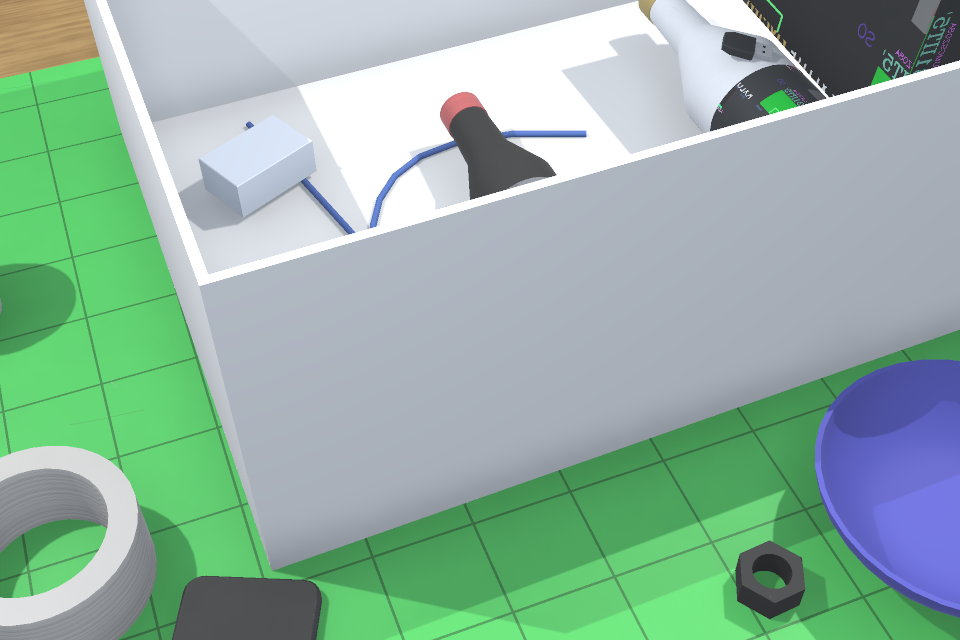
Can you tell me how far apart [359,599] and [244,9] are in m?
0.442

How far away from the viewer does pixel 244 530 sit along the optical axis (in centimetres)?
67.7

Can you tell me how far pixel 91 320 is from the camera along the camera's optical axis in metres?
0.782

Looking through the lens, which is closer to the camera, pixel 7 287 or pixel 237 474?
pixel 237 474

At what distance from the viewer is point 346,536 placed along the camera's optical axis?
0.665m

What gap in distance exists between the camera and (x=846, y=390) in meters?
0.683

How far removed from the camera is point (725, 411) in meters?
0.729

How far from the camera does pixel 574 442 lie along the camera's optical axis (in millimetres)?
688

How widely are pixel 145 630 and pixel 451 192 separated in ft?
1.194

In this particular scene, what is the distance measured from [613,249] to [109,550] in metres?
0.289

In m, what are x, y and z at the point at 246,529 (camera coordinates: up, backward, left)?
(-0.115, -0.677, 0.128)

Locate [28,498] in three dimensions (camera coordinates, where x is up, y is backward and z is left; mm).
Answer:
(-95, -661, 241)

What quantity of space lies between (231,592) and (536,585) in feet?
0.522

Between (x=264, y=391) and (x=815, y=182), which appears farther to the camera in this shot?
(x=815, y=182)

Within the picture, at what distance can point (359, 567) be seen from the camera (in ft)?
2.168

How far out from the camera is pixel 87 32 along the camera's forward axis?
1.007 m

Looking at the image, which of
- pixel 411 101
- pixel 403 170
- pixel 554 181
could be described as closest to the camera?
pixel 554 181
